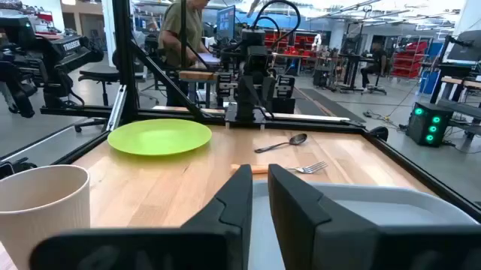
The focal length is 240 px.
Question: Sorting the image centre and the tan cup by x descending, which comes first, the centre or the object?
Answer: the centre

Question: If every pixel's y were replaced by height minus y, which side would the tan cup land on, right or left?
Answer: left

